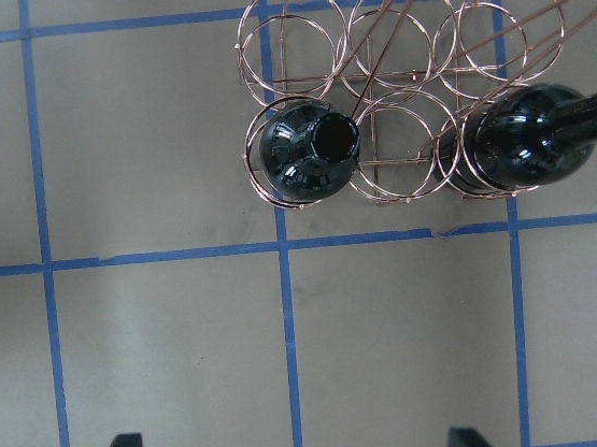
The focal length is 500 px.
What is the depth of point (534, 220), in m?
0.52
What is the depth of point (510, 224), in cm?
51.5
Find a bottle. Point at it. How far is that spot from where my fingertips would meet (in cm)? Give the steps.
Where the fingertips would meet: pixel (291, 437), depth ≈ 16.0 cm
Bottle: pixel (309, 140), depth ≈ 26.1 cm
Forward = object depth − fingertip depth = 26.1 − 16.0 = 10.1 cm
Right of the fingertips ≈ 1.6 cm
Down from the fingertips ≈ -11.9 cm
Distance = √(forward² + right² + down²) = √(10.1² + 1.6² + (-11.9)²) = 15.7 cm
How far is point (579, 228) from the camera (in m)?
0.52
